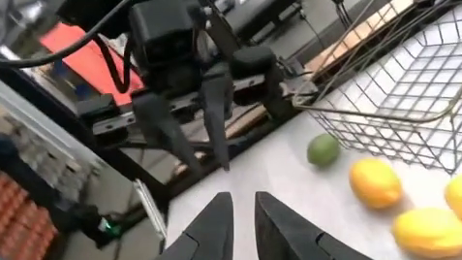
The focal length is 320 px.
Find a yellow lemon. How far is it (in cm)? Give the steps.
Position in the image: (374, 178)
Edges: (363, 159), (387, 207)
Apparent size = √((387 − 363)² + (207 − 159)²) = 54 px
Actual size ≈ 6.7 cm
Depth = focal length × actual size ÷ apparent size = 320 × 6.7 ÷ 54 = 39.7 cm
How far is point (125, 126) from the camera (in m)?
0.307
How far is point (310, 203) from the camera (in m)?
0.501
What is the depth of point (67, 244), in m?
3.635
